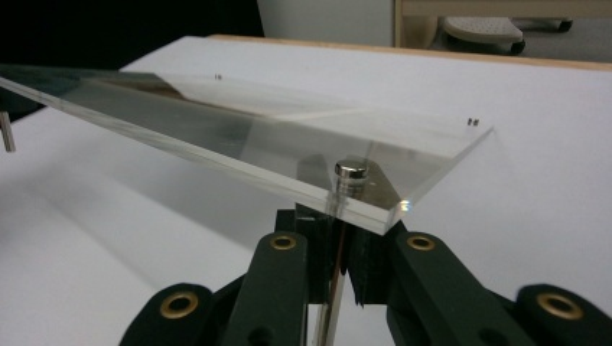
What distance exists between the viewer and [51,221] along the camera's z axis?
0.850 ft

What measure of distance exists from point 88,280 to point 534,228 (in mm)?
281

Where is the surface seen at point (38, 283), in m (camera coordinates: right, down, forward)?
(-0.182, 0.076, 0.212)

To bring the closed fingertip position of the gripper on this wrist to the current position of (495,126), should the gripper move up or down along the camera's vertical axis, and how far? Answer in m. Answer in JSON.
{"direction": "up", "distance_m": 0.044}

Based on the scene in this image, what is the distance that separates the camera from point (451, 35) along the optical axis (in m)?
1.600

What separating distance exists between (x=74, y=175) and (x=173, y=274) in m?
0.189

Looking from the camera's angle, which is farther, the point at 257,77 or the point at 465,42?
the point at 465,42

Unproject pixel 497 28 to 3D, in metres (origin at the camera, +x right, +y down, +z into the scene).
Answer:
(0.911, -0.688, 1.479)

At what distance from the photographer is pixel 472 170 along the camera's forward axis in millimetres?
222

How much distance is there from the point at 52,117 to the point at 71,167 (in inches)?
6.34

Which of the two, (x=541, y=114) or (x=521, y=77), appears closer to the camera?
(x=541, y=114)

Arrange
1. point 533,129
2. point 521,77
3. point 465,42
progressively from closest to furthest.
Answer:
point 533,129 < point 521,77 < point 465,42

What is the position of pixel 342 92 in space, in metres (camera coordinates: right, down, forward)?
(0.040, -0.085, 0.335)

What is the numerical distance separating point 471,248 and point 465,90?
18.2 centimetres

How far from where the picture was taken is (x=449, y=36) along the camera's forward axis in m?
1.713

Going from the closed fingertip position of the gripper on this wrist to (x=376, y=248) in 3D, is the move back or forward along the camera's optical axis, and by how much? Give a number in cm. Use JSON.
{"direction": "back", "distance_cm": 3.7}

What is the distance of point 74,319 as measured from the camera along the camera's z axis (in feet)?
0.616

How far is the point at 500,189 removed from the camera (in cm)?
20.6

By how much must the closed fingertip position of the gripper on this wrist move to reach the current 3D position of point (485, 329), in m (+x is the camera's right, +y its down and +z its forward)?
(0.018, 0.017, -0.066)

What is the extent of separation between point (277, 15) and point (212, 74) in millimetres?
1292

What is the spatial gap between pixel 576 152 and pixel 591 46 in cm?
170.4

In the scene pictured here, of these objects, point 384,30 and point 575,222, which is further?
point 384,30

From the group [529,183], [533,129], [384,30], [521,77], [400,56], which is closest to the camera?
[529,183]

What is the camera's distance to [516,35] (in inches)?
56.94

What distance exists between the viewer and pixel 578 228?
17.6 cm

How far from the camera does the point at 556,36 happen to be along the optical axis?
1520 millimetres

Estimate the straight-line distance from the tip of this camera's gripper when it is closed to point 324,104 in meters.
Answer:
0.219
